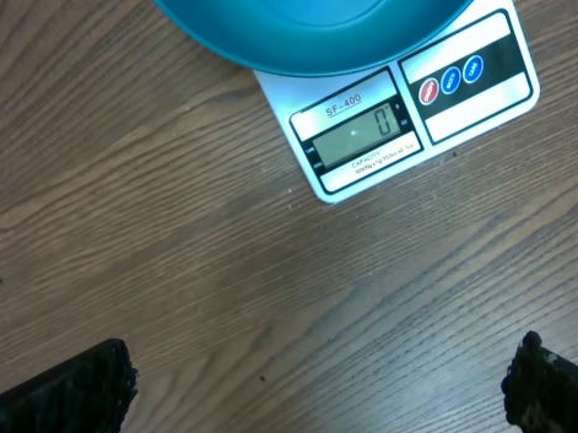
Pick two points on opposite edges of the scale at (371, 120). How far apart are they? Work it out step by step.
Physical size ≈ 15.3 cm
Edge pixels: (288, 139), (530, 61)
Size in the image = √((530 - 288)² + (139 - 61)²) = 254 px
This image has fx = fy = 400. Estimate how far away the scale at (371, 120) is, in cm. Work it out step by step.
Depth = focal length · physical size / size in the image = 400 · 15.3 / 254 = 24.1 cm
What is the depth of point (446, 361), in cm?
29.0
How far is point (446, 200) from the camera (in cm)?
27.0
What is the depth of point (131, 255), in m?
0.286
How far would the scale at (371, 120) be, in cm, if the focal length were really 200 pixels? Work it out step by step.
Depth = focal length · physical size / size in the image = 200 · 15.3 / 254 = 12.0 cm
